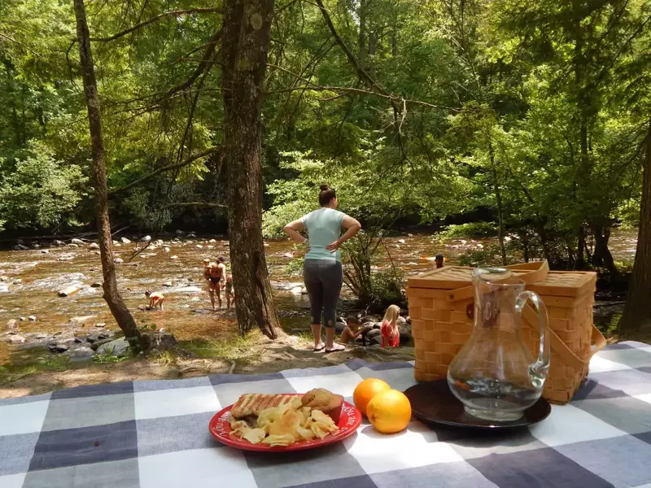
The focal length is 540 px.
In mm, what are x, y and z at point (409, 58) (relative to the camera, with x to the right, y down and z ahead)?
(3352, -7400, 21531)

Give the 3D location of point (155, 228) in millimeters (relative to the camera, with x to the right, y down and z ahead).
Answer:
(-1816, -169, 5762)

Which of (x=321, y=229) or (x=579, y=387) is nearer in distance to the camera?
(x=579, y=387)

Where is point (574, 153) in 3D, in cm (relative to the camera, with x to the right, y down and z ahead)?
(465, -169, 1009)

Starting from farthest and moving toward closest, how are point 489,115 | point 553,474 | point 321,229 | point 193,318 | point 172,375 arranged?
point 193,318
point 489,115
point 321,229
point 172,375
point 553,474

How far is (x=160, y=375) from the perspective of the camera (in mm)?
3629

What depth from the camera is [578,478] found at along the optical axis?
41.3 inches

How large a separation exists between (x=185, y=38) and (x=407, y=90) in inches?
594

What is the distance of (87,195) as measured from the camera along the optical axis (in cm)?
2398

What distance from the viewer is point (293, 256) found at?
1431 centimetres

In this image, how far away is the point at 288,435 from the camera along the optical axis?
1135 millimetres

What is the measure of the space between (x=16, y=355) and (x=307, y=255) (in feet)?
19.9

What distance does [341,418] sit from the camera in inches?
50.1

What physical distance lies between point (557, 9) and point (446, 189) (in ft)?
14.2

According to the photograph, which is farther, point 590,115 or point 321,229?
point 590,115

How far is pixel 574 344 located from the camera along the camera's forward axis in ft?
4.66

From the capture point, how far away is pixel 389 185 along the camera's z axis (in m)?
10.1

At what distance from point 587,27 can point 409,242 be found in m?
13.3

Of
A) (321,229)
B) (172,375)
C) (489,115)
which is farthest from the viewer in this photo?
(489,115)

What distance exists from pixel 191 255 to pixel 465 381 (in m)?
18.1

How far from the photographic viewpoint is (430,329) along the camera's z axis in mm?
1564

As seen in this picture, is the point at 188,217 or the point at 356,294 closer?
the point at 356,294

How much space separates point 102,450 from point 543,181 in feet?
33.1
